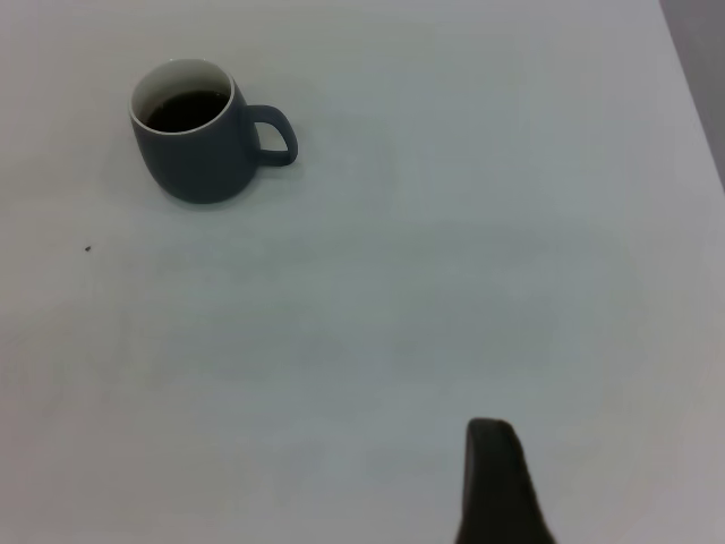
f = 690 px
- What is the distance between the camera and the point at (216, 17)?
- 703 millimeters.
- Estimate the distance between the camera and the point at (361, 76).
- 659 millimeters.
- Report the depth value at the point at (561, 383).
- 502 millimeters.
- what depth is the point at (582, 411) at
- 491 millimeters.
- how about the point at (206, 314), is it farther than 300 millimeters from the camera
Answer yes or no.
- Yes.
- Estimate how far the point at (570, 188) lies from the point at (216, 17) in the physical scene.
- 391 millimeters.
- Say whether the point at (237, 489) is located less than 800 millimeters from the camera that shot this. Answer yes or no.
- Yes.
